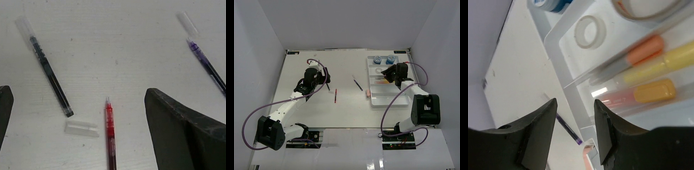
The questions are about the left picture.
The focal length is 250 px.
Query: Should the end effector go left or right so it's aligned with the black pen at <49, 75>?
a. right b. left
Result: b.
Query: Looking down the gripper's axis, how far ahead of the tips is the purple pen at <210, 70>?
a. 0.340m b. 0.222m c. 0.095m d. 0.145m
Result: d.
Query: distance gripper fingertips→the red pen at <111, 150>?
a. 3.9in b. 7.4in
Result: b.
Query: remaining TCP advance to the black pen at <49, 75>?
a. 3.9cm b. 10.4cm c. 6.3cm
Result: b.
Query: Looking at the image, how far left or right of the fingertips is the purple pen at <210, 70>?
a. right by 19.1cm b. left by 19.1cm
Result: a.
